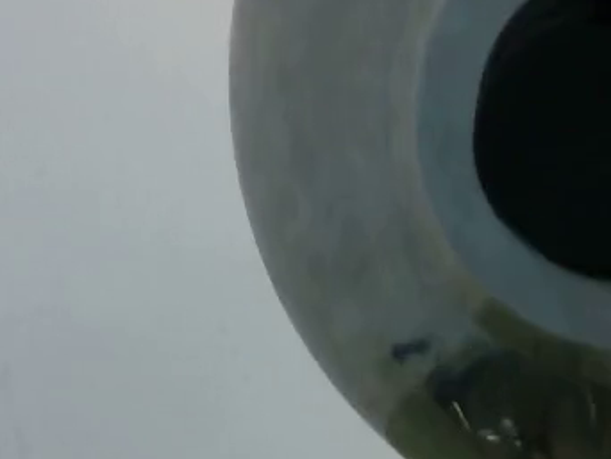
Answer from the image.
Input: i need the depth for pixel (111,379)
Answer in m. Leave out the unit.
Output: 0.606
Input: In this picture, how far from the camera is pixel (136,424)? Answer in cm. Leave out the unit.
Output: 62.4
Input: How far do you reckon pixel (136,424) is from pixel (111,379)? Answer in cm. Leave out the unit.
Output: 3.5
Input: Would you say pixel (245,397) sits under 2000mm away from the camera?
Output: yes
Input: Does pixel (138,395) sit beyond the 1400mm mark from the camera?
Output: no
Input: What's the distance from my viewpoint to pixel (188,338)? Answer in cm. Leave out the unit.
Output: 65.5
